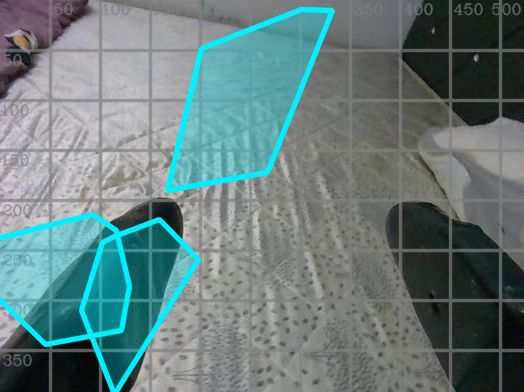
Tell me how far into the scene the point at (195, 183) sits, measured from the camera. I'd say 59.6 cm.
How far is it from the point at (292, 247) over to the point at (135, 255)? That's roughly 47.3 cm.
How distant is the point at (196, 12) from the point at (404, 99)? About 82.2 cm, straight-line.
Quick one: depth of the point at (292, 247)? 53.1 cm or so.
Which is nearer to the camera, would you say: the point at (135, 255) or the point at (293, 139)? The point at (135, 255) is closest.
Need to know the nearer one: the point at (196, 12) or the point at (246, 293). The point at (246, 293) is closest.
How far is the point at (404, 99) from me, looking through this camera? Looks like 108.7 cm.
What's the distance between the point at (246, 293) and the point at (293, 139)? About 42.0 cm, straight-line.
